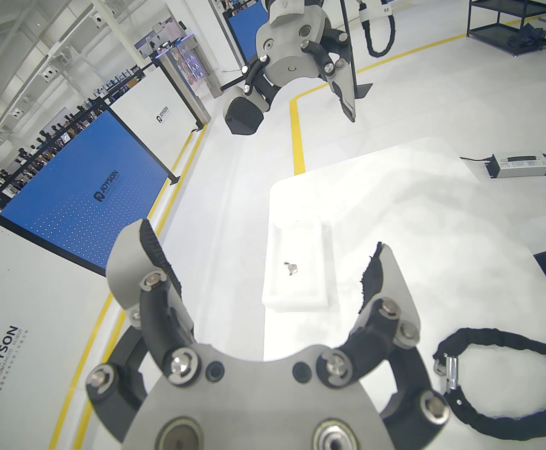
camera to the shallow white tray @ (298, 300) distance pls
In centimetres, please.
47.7 centimetres
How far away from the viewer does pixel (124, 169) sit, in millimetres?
2129 millimetres
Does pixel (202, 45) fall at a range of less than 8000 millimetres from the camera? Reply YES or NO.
YES
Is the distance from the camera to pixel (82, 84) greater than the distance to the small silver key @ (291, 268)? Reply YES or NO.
YES
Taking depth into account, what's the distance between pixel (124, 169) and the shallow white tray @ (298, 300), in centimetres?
240.4 centimetres
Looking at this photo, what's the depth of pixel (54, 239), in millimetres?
1460 millimetres
